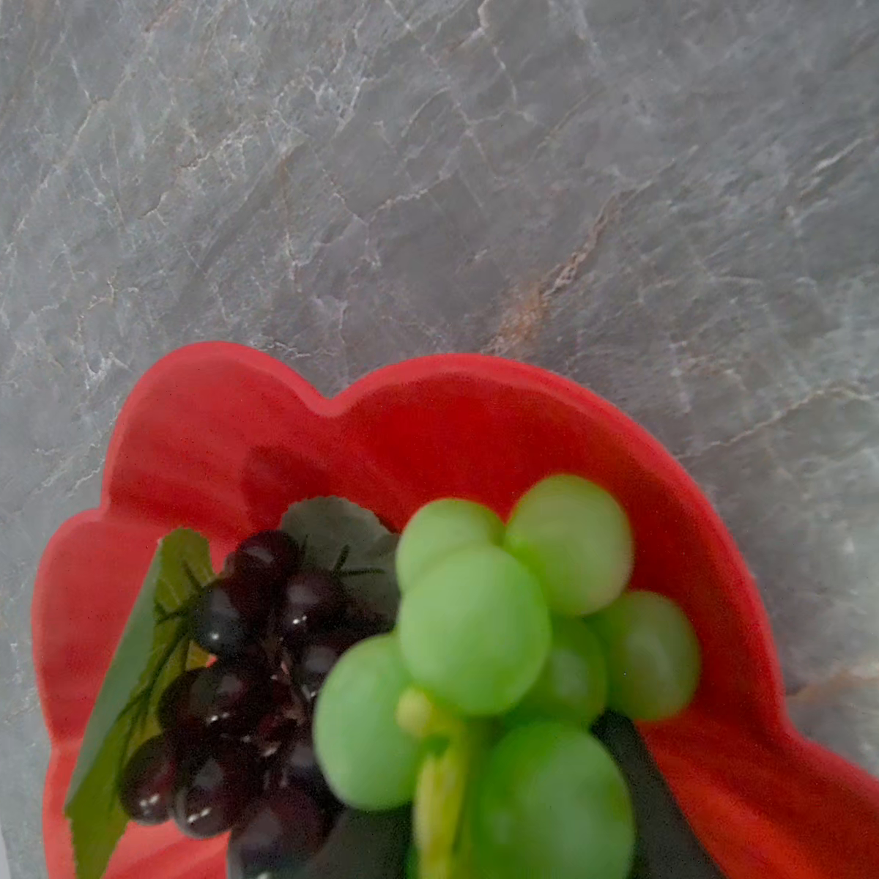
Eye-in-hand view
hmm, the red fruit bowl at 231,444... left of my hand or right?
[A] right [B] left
[B]
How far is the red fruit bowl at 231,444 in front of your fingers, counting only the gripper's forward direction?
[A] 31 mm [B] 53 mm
[B]
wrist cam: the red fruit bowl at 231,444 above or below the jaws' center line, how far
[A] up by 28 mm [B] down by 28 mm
[A]
